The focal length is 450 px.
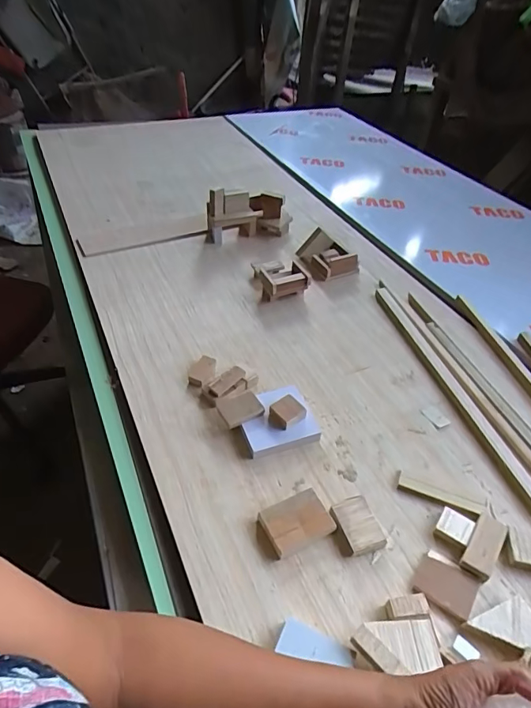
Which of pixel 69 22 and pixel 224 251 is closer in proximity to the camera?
pixel 224 251

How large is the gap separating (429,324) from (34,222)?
1992mm

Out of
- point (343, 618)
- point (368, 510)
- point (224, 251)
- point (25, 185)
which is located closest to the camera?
point (343, 618)

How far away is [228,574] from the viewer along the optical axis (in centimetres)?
54.0

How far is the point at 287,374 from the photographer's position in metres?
0.780

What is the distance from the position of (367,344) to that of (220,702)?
2.070ft

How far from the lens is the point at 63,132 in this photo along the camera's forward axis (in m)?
1.300

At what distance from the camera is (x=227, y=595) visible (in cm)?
52.7

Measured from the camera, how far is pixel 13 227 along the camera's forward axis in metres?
2.075

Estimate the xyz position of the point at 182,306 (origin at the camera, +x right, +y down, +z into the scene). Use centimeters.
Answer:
(-16.6, -9.5, 90.2)

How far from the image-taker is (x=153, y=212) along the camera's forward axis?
1.211 metres

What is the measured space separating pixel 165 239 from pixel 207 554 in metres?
0.748

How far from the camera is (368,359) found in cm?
81.6

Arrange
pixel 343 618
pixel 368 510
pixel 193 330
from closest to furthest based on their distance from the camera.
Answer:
pixel 343 618, pixel 368 510, pixel 193 330

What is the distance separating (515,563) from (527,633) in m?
0.083

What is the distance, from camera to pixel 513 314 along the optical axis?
114.4cm

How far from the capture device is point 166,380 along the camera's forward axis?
747 millimetres

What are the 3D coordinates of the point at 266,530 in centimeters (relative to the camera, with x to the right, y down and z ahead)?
(0.1, 22.0, 56.4)

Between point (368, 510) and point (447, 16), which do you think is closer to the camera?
point (368, 510)

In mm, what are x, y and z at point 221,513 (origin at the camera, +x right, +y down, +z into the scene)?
(-56, 205, 582)

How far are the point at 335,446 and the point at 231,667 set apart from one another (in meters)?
0.404

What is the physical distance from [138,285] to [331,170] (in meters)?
0.991

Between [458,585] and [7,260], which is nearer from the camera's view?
[458,585]
